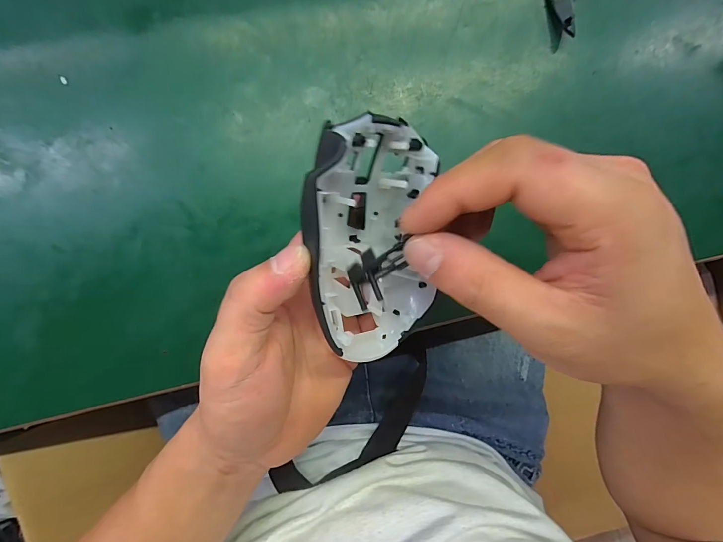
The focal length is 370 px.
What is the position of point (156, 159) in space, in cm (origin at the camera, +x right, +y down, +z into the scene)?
(-14.2, -7.8, 25.8)

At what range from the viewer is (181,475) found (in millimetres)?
203

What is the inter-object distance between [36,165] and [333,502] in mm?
307

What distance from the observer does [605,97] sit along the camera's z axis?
0.30 meters

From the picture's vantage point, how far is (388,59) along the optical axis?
0.890ft

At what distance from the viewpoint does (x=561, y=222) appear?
5.08 inches

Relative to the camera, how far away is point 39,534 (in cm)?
38.4

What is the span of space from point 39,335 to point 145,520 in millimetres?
151

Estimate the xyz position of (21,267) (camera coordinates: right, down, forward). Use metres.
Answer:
(-0.233, -0.003, 0.254)

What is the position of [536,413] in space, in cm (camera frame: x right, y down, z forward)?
(20.0, 16.3, 42.5)

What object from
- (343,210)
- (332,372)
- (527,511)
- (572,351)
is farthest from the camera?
(527,511)

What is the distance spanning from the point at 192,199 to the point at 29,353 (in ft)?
0.51

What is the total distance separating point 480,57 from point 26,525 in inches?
24.07

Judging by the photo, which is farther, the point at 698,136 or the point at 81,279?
the point at 698,136

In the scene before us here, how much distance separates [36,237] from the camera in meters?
0.25

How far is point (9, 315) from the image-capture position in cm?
25.7

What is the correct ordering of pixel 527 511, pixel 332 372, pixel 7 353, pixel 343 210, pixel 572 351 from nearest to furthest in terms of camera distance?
pixel 572 351, pixel 343 210, pixel 332 372, pixel 7 353, pixel 527 511

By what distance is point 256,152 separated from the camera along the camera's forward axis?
267 millimetres

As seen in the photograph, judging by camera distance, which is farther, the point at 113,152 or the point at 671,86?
the point at 671,86

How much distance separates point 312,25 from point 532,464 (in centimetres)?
47.0

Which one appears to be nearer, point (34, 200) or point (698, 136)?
point (34, 200)

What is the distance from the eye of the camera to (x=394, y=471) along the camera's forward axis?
28.3cm

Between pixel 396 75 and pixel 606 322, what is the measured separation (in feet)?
0.73
